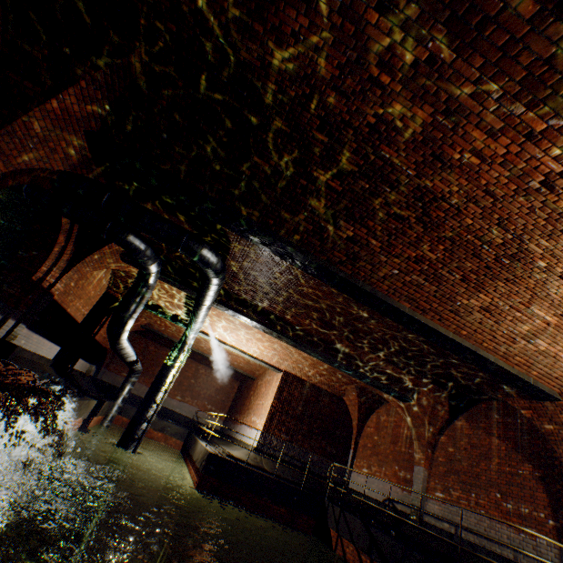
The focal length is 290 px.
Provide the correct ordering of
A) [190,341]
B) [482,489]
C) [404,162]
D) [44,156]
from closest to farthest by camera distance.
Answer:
[404,162], [44,156], [482,489], [190,341]

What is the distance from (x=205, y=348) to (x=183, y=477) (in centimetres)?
705

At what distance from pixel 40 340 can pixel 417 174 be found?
482 inches

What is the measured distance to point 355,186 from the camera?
15.6 feet

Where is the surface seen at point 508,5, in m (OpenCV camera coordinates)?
(1.90, -2.31, 2.42)

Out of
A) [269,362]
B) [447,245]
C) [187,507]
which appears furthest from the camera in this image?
[269,362]

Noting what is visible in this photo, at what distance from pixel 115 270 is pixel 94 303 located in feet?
5.60

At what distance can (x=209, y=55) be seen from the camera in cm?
390

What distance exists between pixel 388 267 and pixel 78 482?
20.8 m

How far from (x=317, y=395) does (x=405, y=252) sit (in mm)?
11828

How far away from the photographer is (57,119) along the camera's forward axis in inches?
195

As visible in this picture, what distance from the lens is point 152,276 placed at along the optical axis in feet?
28.8

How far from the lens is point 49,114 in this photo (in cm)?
483

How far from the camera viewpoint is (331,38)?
10.6 ft

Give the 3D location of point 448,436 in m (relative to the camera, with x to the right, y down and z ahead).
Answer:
(6.12, 5.66, 10.60)

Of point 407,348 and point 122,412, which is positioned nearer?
point 407,348

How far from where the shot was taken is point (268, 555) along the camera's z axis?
10.2 meters

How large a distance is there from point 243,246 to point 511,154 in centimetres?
527

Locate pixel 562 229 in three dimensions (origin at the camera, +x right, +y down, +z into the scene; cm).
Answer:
(397, -73, 409)

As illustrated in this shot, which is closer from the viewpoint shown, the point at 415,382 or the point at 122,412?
the point at 415,382

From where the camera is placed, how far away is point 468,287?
223 inches

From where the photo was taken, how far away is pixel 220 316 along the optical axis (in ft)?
41.8

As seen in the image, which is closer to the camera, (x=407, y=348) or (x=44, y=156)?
(x=44, y=156)
